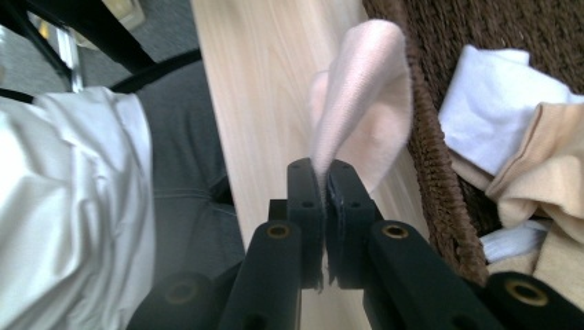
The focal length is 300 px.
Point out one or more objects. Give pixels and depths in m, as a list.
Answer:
- beige cloth (544,165): 0.178 m
- peach cloth (361,103): 0.106 m
- white cloth (486,113): 0.207 m

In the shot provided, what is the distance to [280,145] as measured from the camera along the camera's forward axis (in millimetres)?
273

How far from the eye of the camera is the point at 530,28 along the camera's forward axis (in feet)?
0.744

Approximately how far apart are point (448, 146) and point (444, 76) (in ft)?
0.218

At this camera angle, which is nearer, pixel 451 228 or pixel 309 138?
pixel 451 228

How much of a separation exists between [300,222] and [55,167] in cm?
32.4

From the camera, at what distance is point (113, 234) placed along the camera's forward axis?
1.072 ft

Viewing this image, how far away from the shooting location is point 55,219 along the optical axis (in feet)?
0.914

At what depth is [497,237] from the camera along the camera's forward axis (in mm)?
202

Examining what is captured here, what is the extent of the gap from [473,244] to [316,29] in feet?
0.756

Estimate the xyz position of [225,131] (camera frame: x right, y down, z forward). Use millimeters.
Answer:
(-64, -32, 291)

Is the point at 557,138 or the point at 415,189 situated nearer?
the point at 557,138

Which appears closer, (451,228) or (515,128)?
(451,228)

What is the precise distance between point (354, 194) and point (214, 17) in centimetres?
30.3

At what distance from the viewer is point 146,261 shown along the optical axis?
35.3 centimetres

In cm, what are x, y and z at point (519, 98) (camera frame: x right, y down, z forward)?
(15.6, -4.6, 20.4)

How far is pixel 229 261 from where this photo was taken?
360mm

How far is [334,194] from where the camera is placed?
8.9 centimetres
